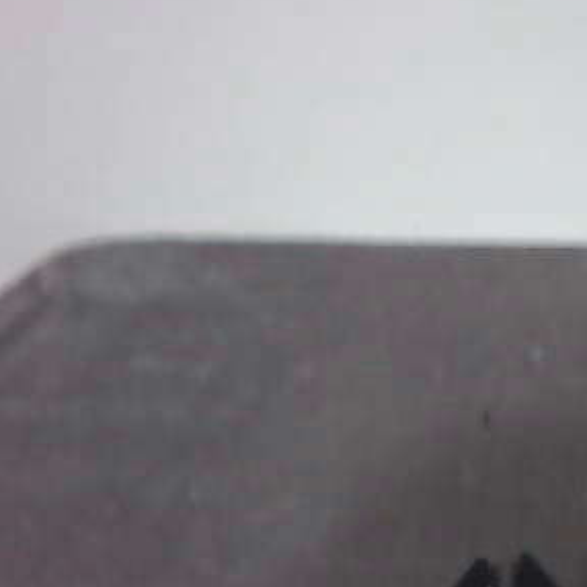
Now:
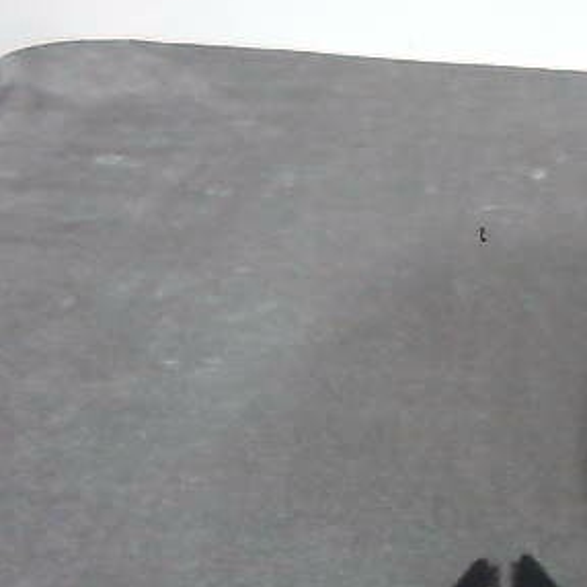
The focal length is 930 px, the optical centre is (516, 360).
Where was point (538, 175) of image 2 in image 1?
[537, 356]
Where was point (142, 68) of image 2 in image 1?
[172, 264]
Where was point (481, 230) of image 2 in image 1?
[485, 416]
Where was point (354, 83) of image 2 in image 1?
[365, 268]
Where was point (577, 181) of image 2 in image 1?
[572, 360]
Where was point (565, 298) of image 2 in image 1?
[563, 483]
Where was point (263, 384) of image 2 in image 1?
[291, 585]
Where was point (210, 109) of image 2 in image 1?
[235, 303]
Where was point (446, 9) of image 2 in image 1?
[447, 198]
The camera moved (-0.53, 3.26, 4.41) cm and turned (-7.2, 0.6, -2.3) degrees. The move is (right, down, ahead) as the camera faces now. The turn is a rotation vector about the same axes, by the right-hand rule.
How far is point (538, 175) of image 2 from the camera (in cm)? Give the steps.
Match in image 1: (537, 356)
Lens distortion: small
Corrected for the turn = (537, 356) rotated by (7.2, -0.6, 2.3) degrees = (530, 239)
Disparity in y = 239 - 175 = 64 px
Pixels from centre = 239 - 360 = -121 px
Depth = (focal length * move down - pixels from centre * move ahead) / disparity = (930 * 3.26 - (-121) * 4.41) / 64 = (3031.8 - (-533.61)) / 64 = 3565.41 / 64 = 55.7 cm
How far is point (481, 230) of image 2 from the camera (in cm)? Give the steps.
Match in image 1: (485, 416)
Lens distortion: small
Corrected for the turn = (485, 416) rotated by (7.2, -0.6, 2.3) degrees = (475, 298)
Disparity in y = 298 - 230 = 68 px
Pixels from centre = 298 - 360 = -62 px
Depth = (focal length * move down - pixels from centre * move ahead) / disparity = (930 * 3.26 - (-62) * 4.41) / 68 = (3031.8 - (-273.42)) / 68 = 3305.22 / 68 = 48.6 cm
